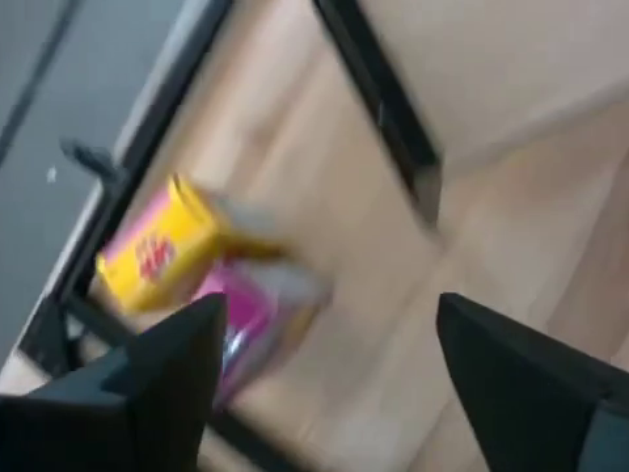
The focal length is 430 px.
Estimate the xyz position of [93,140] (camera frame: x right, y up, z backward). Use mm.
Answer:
(-791, 340, -1487)

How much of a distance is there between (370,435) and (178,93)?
31.6 cm

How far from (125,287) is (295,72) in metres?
0.220

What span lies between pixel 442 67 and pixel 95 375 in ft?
0.532

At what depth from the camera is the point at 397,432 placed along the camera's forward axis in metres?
0.301

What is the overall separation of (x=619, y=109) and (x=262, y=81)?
25.8 cm

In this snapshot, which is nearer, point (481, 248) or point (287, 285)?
point (287, 285)

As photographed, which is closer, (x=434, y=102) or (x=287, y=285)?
(x=434, y=102)

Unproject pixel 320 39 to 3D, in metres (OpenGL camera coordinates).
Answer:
(0.004, 0.159, -0.345)

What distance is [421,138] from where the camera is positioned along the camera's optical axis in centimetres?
16.9

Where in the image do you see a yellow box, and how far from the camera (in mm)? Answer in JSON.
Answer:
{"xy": [155, 249], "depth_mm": 226}

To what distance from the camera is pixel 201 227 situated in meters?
0.224

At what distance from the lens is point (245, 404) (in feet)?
1.092

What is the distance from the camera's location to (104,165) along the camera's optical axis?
356mm

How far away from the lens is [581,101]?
0.518 ft

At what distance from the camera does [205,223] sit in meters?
0.224

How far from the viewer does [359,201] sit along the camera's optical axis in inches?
12.77

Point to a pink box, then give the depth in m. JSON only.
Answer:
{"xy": [262, 308], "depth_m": 0.215}
